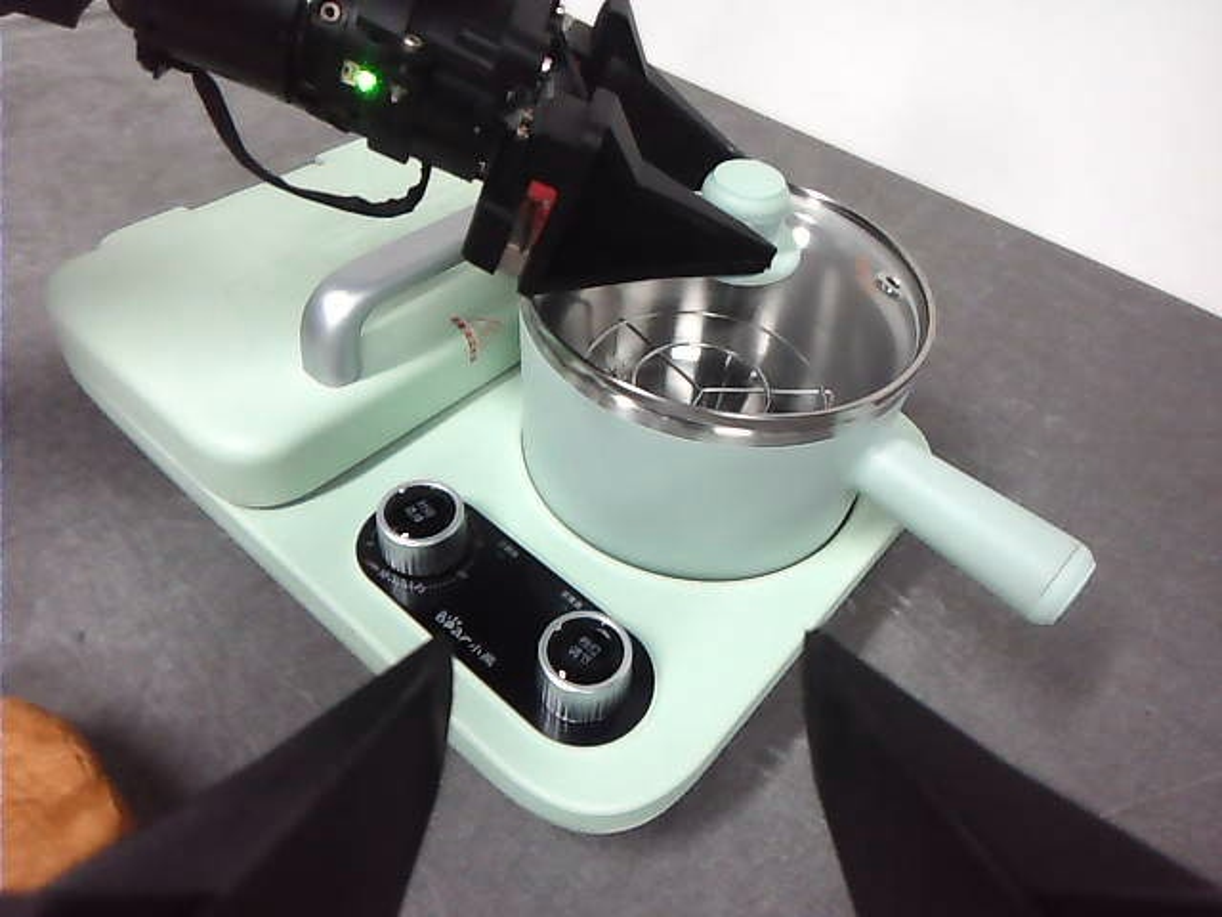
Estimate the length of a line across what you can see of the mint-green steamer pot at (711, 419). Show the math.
True size ≈ 15.0 cm
Edge pixels: (792, 562), (837, 204)
Apparent size = √((837 - 792)² + (562 - 204)²) = 361 px
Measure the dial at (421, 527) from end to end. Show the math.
True size ≈ 3.7 cm
Edge pixels: (421, 482), (421, 575)
Apparent size = 575 - 482 = 93 px
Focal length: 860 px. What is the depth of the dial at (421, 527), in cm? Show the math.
Depth = focal length · true size / apparent size = 860 · 3.7 / 93 = 34.2 cm
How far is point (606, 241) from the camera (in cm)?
28.1
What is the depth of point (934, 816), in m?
0.080
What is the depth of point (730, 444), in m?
0.287
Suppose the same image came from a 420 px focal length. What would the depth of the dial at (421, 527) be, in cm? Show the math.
Depth = focal length · true size / apparent size = 420 · 3.7 / 93 = 16.7 cm
